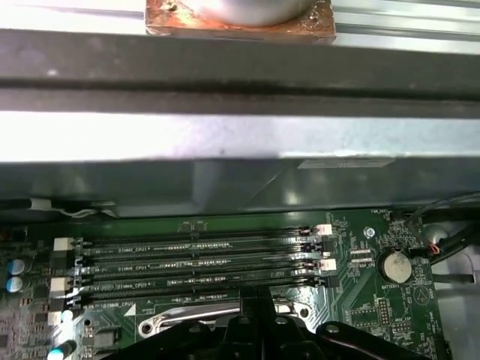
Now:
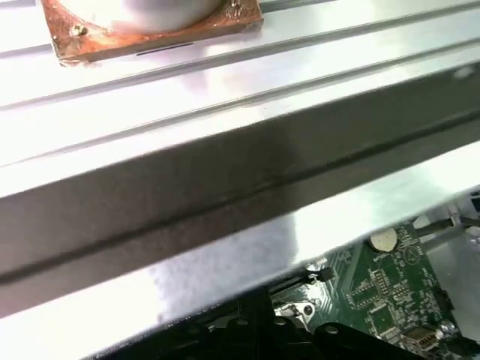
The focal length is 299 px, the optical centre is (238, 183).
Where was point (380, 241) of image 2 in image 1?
[393, 270]
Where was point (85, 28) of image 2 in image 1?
[175, 6]
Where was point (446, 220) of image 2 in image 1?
[467, 276]
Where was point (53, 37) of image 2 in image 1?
[147, 6]
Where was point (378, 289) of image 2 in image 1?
[379, 316]
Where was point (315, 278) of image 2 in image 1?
[320, 283]
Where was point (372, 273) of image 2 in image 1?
[376, 299]
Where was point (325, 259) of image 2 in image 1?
[334, 268]
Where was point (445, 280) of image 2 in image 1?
[449, 333]
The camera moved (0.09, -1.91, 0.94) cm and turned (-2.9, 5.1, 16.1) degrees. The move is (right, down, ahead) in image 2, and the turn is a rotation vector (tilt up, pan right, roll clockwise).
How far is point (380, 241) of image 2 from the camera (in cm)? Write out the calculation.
In image 1: (393, 270)
Lens distortion: small
With the camera's turn undone = (393, 270) rotated by (2.9, -5.1, -16.1) degrees = (374, 211)
Parallax in y = 211 - 241 = -30 px
Pixels from centre = 211 - 183 = 28 px
Depth = (focal length × move down - pixels from centre × move ahead) / parallax = (299 × (-1.91) - 28 × 0.94) / (-30) = (-571.09 - 26.32) / (-30) = -597.41 / (-30) = 19.9 cm
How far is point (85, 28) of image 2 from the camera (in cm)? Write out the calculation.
In image 1: (175, 6)
Lens distortion: small
With the camera's turn undone = (175, 6) rotated by (2.9, -5.1, -16.1) degrees = (92, 9)
Parallax in y = 9 - 28 = -19 px
Pixels from centre = 9 - 183 = -174 px
Depth = (focal length × move down - pixels from centre × move ahead) / parallax = (299 × (-1.91) - (-174) × 0.94) / (-19) = (-571.09 - (-163.56)) / (-19) = -407.53 / (-19) = 21.4 cm
